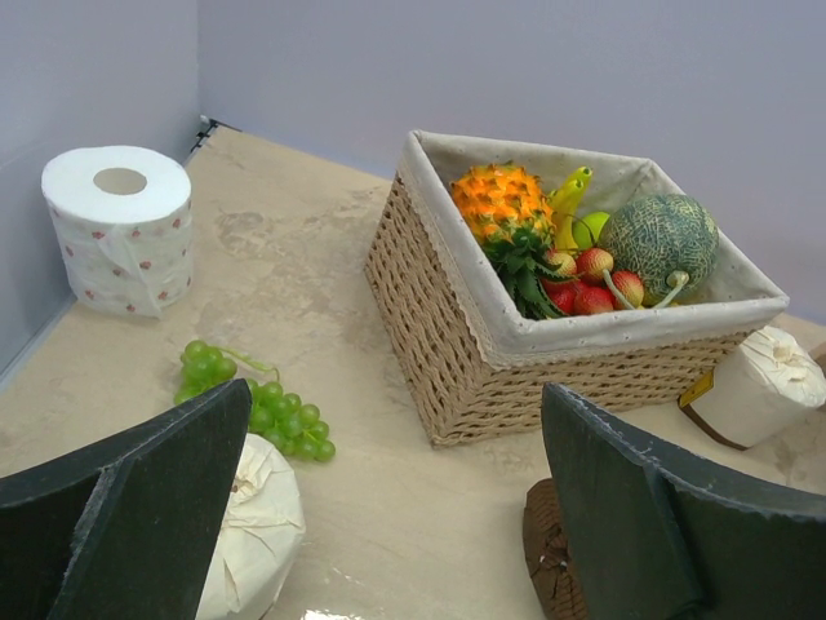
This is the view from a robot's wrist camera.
Is it the paper towel roll seen at (119,199) or the cream-wrapped roll seen at (769,381) that's closer to the camera?
The paper towel roll.
What's the physical length of the paper towel roll seen at (119,199), in inches?
5.9 inches.
